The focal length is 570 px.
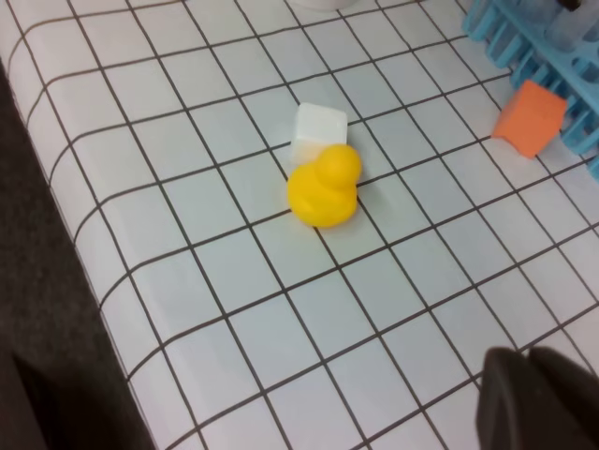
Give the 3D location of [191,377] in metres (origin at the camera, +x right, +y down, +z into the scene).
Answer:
(-0.052, 0.071, 0.301)

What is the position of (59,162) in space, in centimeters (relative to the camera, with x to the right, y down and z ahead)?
(-14.3, -4.9, 35.6)

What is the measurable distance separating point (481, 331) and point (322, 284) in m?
0.105

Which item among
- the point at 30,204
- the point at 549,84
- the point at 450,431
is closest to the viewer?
the point at 450,431

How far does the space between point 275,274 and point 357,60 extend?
0.641 ft

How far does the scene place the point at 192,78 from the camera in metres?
0.391

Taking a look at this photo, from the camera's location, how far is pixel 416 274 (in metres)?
0.362

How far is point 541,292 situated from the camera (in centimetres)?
37.9

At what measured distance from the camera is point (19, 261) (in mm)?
1015

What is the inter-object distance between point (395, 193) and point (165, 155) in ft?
0.507

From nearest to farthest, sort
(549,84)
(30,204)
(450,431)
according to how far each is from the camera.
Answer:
(450,431) → (549,84) → (30,204)

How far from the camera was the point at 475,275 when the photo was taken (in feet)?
1.222

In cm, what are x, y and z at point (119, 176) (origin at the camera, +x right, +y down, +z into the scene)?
(-10.3, -3.9, 34.5)

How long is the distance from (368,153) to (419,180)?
41 mm

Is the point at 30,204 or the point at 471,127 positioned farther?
the point at 30,204

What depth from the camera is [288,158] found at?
0.380 meters

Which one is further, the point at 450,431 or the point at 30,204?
the point at 30,204

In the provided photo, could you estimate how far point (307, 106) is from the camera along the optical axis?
0.370 m

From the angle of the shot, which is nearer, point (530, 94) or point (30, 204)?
point (530, 94)

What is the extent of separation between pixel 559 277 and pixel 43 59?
0.372 metres

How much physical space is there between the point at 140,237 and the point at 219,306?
6.1cm

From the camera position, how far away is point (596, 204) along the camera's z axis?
0.429m

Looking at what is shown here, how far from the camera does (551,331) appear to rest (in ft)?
1.206
